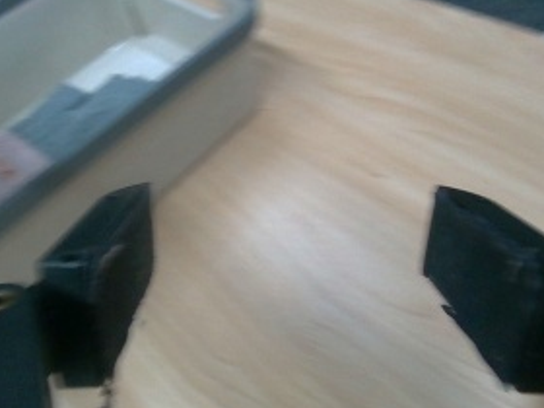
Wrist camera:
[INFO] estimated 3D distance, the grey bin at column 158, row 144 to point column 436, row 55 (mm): 236
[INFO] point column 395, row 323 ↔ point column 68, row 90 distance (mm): 295
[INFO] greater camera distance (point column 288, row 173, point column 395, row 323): point column 288, row 173
